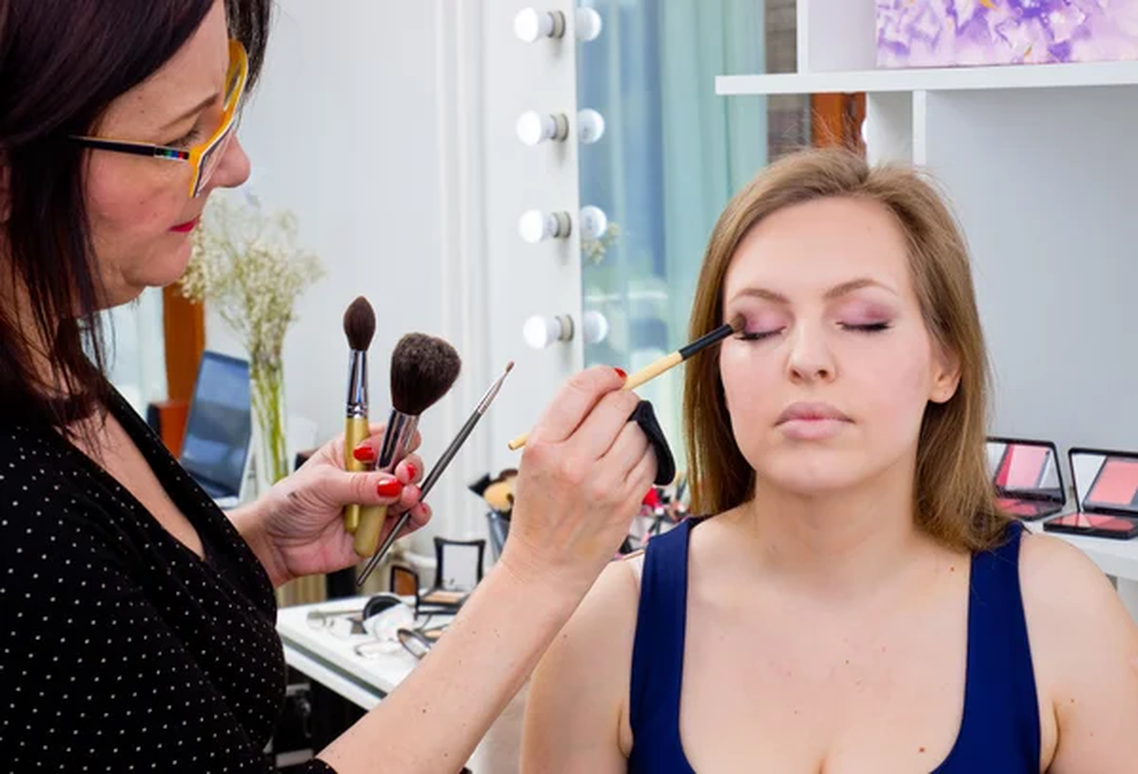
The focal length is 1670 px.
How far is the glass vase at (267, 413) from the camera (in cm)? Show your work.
Edges: (264, 355), (273, 484)
True size ≈ 23.8 cm
Size in pixels = √((273 - 264)² + (484 - 355)²) = 129 px
Distance from the camera = focal length × true size / size in pixels = 1670 × 23.8 / 129 = 308.1 cm
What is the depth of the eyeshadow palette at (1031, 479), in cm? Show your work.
Edges: (1025, 439), (1025, 521)
True size ≈ 7.9 cm
Size in pixels = 521 - 439 = 82 px
Distance from the camera = focal length × true size / size in pixels = 1670 × 7.9 / 82 = 160.9 cm
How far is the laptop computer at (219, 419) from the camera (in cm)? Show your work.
Edges: (237, 357), (209, 495)
True size ≈ 28.0 cm
Size in pixels = √((237 - 209)² + (495 - 357)²) = 141 px
Distance from the camera = focal length × true size / size in pixels = 1670 × 28.0 / 141 = 331.6 cm
